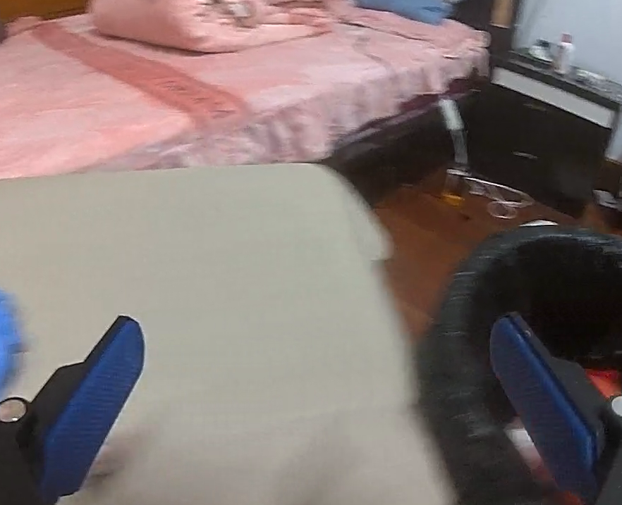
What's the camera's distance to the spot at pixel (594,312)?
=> 15.4 inches
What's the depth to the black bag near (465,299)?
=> 12.3 inches
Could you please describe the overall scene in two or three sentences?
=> This is a bedroom with a bed covered in pink bedding and a dark bedside cabinet on a reddish-brown floor. In the foreground there is a flat beige surface, with a black-lined bin to its right. Two blue and black gripper fingers reach in from the lower left and lower right.
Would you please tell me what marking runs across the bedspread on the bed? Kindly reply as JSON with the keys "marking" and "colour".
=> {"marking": "broad band", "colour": "darker pink-red"}
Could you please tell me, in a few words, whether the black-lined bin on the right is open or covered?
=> Open at the top
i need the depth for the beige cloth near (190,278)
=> 13.6 inches
